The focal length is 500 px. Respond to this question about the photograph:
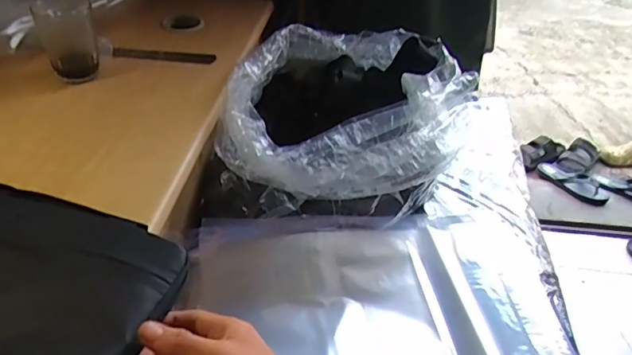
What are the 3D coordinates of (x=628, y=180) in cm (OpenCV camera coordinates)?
(117.7, 1.0, 186.5)

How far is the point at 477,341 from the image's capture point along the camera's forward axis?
0.539m

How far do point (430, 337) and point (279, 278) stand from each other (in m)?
0.187

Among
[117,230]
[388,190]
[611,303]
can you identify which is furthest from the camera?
[611,303]

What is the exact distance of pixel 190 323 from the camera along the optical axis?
1.258 ft

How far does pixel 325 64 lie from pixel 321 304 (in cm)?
41.0

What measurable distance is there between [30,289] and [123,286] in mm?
68

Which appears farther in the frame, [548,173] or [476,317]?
[548,173]

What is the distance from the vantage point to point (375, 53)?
836mm

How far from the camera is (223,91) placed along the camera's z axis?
635 mm

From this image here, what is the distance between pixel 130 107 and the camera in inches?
24.65

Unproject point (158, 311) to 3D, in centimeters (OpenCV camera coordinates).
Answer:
(-11.8, 10.0, 37.0)

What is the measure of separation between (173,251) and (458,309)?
0.335 meters

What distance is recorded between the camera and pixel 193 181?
0.661m

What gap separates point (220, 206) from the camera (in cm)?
64.8

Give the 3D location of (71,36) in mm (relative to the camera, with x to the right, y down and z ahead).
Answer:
(-305, -176, 617)

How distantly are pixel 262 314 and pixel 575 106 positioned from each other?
2364 mm

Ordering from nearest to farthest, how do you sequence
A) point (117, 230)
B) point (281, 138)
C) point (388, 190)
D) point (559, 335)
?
point (117, 230) < point (559, 335) < point (388, 190) < point (281, 138)

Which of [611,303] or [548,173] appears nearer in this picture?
[611,303]

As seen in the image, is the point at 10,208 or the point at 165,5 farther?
the point at 165,5

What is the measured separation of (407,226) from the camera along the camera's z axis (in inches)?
27.42

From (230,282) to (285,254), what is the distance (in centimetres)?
7.6

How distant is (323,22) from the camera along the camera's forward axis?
1.129 meters
